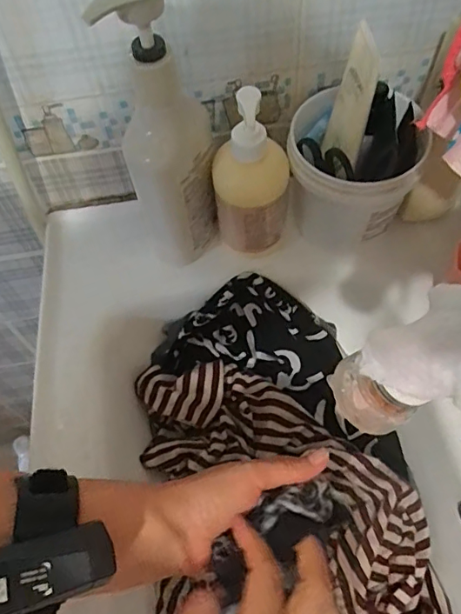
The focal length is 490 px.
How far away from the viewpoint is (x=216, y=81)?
46.7 centimetres

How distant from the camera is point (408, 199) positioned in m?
0.504

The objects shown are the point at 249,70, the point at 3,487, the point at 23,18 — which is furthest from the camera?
the point at 249,70

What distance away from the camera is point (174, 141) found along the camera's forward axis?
0.398 m

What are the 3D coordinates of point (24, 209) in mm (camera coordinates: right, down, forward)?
(-245, -117, 583)

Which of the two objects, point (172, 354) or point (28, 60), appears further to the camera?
point (172, 354)

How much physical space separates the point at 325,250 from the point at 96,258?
25.4cm

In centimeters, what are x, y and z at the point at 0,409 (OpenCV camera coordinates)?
(-49.5, 22.0, 105.2)

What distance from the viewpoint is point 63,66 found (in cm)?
44.2

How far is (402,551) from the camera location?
1.490 feet

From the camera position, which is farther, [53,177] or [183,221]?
[53,177]

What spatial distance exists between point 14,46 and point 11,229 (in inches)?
9.57

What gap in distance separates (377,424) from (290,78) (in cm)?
36.7

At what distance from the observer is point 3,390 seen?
99.2 cm

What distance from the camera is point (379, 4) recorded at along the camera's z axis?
1.385 feet

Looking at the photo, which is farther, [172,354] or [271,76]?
[172,354]

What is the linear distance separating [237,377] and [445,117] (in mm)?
337

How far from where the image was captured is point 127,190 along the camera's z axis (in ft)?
1.877

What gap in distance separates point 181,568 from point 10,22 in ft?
1.455

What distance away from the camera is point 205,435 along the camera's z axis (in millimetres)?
516

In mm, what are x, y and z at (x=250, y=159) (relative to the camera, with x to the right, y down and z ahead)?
(17, -128, 424)

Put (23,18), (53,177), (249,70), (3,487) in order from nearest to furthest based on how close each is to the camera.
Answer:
1. (3,487)
2. (23,18)
3. (249,70)
4. (53,177)

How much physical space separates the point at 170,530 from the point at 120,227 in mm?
353
